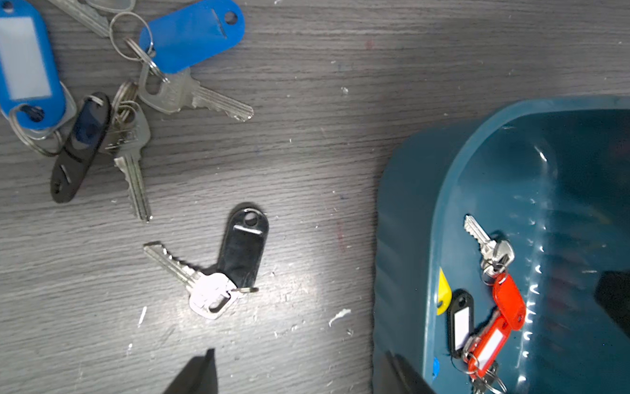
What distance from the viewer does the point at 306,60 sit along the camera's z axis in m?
0.17

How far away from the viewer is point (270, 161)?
0.17m

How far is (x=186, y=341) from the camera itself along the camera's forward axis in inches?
6.59

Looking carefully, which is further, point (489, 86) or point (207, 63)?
point (489, 86)

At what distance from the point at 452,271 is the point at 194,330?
16.8 centimetres

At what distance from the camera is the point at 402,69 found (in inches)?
7.32

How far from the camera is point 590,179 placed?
0.707 feet

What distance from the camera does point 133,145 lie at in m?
0.14

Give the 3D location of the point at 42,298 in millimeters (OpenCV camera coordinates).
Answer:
(-128, 45, 138)

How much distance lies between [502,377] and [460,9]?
0.831 feet

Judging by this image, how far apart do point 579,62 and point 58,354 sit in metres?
0.36

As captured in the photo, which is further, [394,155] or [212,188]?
[394,155]

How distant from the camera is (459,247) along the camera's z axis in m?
0.22

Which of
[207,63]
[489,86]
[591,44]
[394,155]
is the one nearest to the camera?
[207,63]

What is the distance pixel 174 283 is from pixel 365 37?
0.16 meters

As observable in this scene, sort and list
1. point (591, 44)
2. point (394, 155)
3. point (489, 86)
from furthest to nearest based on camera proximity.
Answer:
1. point (591, 44)
2. point (489, 86)
3. point (394, 155)

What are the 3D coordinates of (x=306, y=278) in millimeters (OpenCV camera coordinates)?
(-6, 45, 187)

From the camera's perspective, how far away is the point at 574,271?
0.766ft

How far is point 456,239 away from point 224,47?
0.18 meters

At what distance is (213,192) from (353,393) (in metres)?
0.16

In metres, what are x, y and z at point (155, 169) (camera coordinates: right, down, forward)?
(-0.077, -0.013, 0.147)

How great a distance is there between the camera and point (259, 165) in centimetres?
16.6

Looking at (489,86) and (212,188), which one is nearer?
(212,188)
